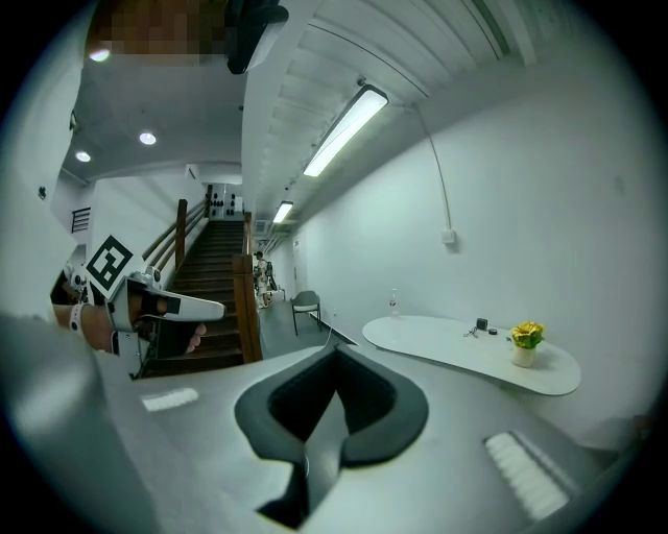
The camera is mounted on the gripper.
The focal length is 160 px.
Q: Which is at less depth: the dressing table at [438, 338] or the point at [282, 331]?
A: The dressing table at [438, 338] is nearer the lens.
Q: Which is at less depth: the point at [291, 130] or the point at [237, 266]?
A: The point at [237, 266] is nearer the lens.
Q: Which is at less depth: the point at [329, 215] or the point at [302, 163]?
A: The point at [302, 163] is nearer the lens.
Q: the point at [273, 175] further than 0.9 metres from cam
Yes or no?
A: Yes.
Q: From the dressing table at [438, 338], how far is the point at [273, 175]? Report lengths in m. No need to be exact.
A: It's about 2.8 metres.
